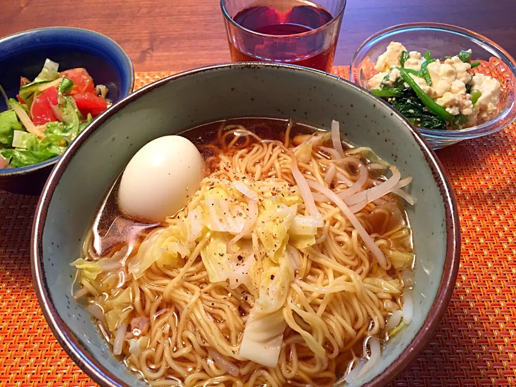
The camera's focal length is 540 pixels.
Query: How far away does the spinach and tofu salad seen at (435, 88) sit from the point where this was shot?
A) 338 mm
B) 138 mm
C) 216 mm
Result: A
